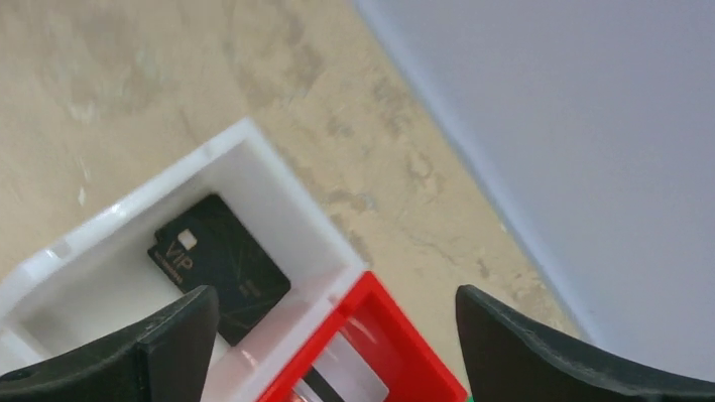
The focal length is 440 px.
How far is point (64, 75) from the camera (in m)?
0.288
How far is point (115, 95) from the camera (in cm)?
30.2
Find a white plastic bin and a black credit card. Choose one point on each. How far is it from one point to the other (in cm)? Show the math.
White plastic bin: pixel (90, 284), depth ≈ 26.7 cm
Black credit card: pixel (208, 252), depth ≈ 30.4 cm
Difference in the image plane ≈ 6.5 cm
Depth difference = 30.4 - 26.7 = 3.7 cm
Distance = sqrt(difference in the image plane^2 + depth difference^2) = sqrt(6.5^2 + 3.7^2) = 7.5 cm
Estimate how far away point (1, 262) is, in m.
0.248
